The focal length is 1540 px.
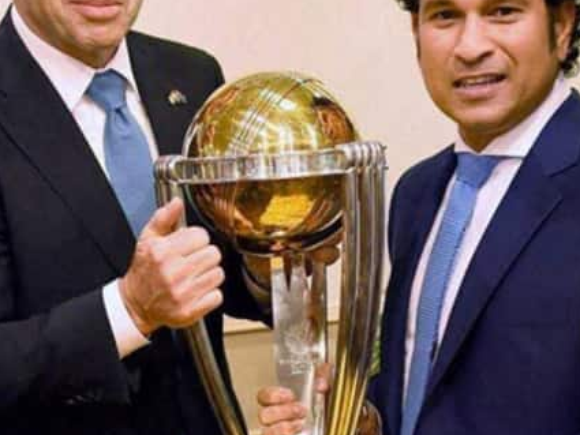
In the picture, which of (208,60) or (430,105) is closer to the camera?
(208,60)

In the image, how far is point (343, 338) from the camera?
6.57 ft

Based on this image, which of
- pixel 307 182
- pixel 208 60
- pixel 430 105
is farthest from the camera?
pixel 430 105

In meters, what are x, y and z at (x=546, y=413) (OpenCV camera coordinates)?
(0.33, 0.25, 1.97)

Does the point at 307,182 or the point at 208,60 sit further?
the point at 208,60

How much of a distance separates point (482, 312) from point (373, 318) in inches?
5.6

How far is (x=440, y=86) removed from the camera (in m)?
2.11

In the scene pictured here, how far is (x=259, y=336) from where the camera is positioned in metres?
3.47

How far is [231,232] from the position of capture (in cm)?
199

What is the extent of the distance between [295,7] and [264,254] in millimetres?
1603

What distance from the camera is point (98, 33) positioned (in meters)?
2.08

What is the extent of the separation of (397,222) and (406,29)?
1.41m

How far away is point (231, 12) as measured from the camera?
349 centimetres

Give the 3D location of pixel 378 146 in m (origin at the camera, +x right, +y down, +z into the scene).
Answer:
(0.11, -0.09, 1.96)

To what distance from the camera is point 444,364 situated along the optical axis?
2.00m

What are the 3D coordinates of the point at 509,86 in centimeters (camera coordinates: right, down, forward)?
(29, -18, 206)

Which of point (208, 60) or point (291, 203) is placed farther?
point (208, 60)

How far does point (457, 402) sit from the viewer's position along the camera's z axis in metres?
2.01

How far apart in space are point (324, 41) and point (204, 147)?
1.68 metres

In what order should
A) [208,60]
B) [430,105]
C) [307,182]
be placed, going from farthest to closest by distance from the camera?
[430,105], [208,60], [307,182]

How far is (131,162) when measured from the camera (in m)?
2.12

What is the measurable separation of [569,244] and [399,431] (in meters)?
0.38

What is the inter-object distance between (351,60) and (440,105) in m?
1.49
